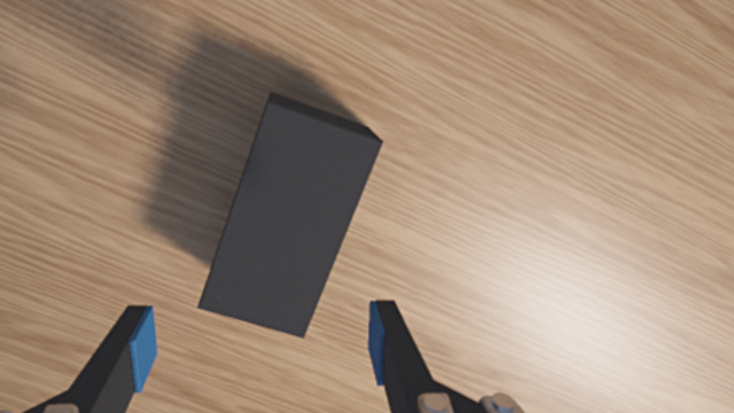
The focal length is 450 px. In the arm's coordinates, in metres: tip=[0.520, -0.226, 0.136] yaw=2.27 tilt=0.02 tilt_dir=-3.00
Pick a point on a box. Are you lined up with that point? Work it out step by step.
Box: pixel (289, 216)
Where the gripper would land: (269, 254)
Gap right in the image ≈ 0.009 m
Gap up in the image ≈ 0.017 m
Image right, in the arm's axes = (cos(yaw), sin(yaw)) = (cos(2.27), sin(2.27)) = (-0.644, 0.765)
Image up, in the arm's axes = (-sin(yaw), cos(yaw)) = (-0.765, -0.644)
Move = gap right × image right + gap up × image up = 0.009 × (-0.644, 0.765) + 0.017 × (-0.765, -0.644) = (-0.019, -0.004) m
Goal = tip + move = (0.520, -0.226) + (-0.019, -0.004) = (0.501, -0.230) m
Length of the move = √((-0.019)² + (-0.004)²) = 0.019 m
Lined up (within 0.02 m)? 0.019 < 0.02, so yes
